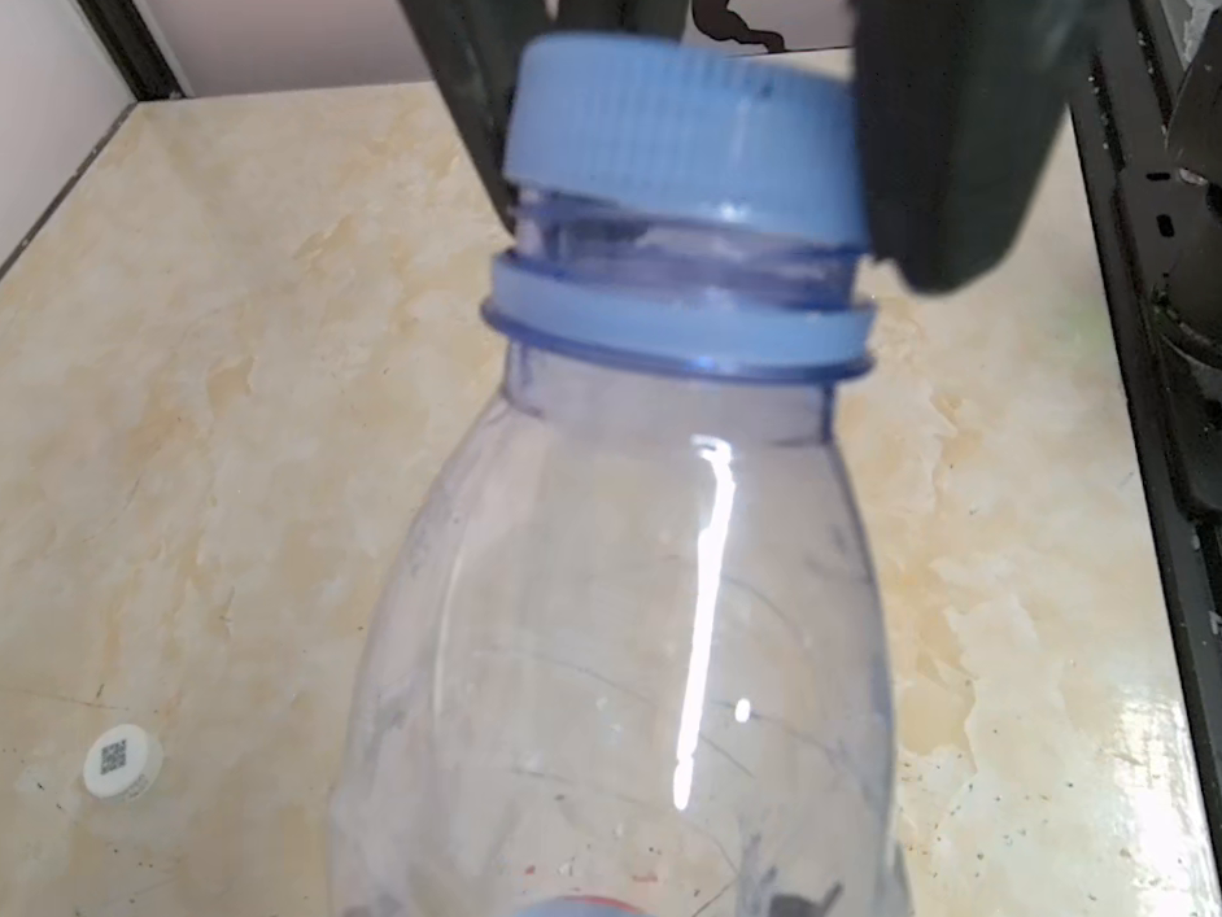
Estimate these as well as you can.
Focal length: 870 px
Whats the length of the blue cap seen at column 653, row 126
Answer in centimetres. 2.5 cm
Work out how far the blue cap seen at column 653, row 126 is from the camera's viewpoint. Answer in centimetres. 6.0 cm
